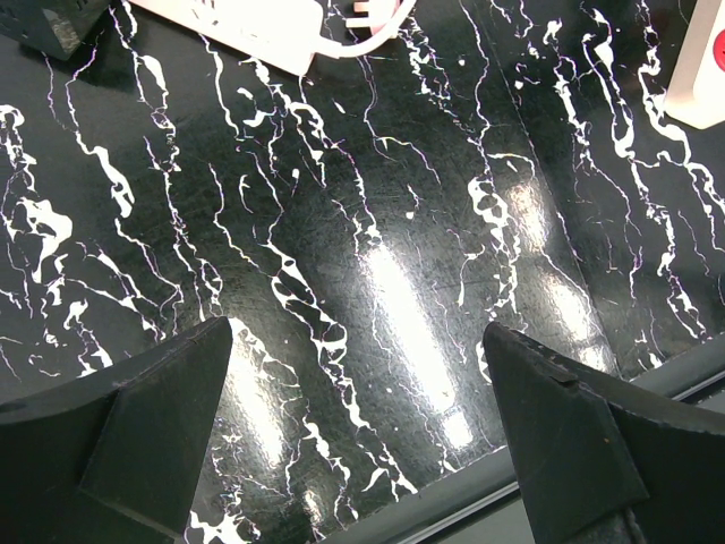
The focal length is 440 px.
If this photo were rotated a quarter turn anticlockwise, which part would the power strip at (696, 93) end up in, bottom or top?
top
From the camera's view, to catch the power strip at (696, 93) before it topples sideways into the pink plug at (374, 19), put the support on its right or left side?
left
